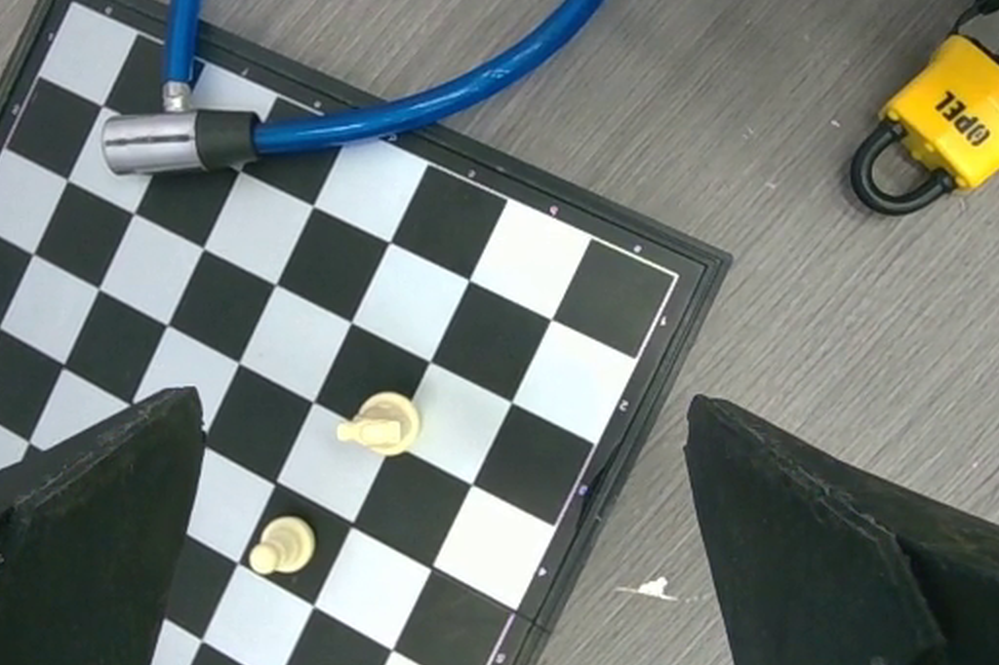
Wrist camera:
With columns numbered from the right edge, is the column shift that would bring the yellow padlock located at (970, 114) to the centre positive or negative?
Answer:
positive
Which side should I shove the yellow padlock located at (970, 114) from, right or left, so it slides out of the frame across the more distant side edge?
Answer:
right
